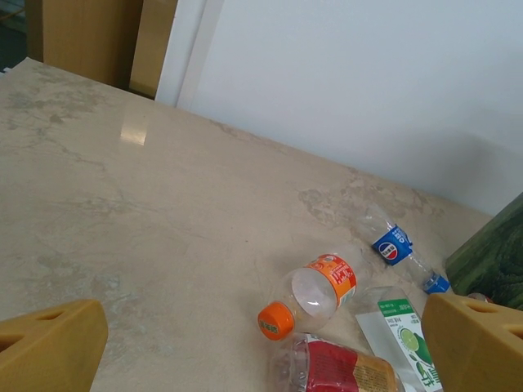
If I flick the blue-label bottle @ (393, 246) sideways toward whichever left-or-right border of the image is farthest, does it go right or left?
A. right
B. left
B.

Reading the scene left to right like a line of text, which comes first, the orange-cap bottle @ (313, 291) or the blue-label bottle @ (393, 246)?
A. the orange-cap bottle
B. the blue-label bottle
A.

